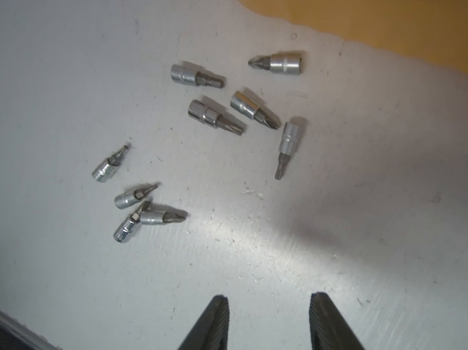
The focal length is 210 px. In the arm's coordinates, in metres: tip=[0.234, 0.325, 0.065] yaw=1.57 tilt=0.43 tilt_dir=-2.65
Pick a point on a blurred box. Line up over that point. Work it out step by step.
Blurred box: at (414, 23)
Spot straight below the gripper: (271, 251)
Offset right in the picture ≈ 0.074 m
Offset up in the picture ≈ 0.126 m
Picture right, in the arm's axes = (cos(yaw), sin(yaw)) = (cos(1.57), sin(1.57)) = (0.001, 1.000)
Picture up, in the arm's axes = (-sin(yaw), cos(yaw)) = (-1.000, 0.001)
Move = offset right × picture right + offset up × picture up = 0.074 × (0.001, 1.000) + 0.126 × (-1.000, 0.001) = (-0.126, 0.074) m
Target = tip + move = (0.234, 0.325) + (-0.126, 0.074) = (0.108, 0.399) m
Length of the move = √((-0.126)² + 0.074²) = 0.146 m
Lined up to begin with (within 0.02 m)? 0.146 ≥ 0.02, so no
